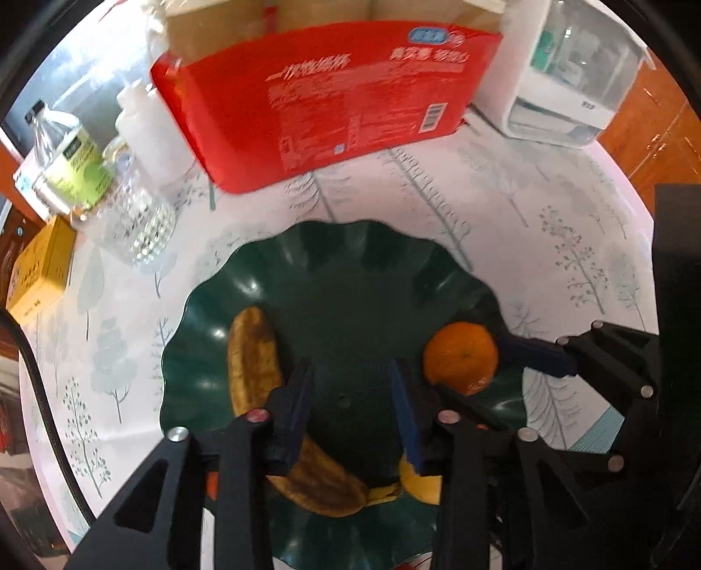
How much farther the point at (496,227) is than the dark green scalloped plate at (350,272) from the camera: 2.8 cm.
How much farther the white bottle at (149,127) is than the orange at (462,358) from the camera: 2.8 cm.
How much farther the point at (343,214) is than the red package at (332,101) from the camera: 5.9 cm.
